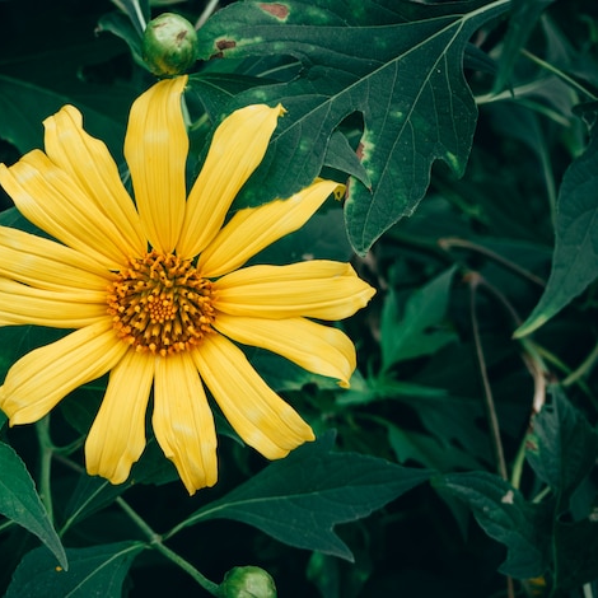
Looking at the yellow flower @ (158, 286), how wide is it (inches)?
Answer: 4.2
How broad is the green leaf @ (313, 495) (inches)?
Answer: 1.2
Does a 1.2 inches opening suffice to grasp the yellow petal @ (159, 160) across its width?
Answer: yes
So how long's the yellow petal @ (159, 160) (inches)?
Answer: 1.7
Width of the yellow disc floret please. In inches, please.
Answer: 1.1
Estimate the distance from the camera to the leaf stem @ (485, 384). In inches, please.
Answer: 15.5
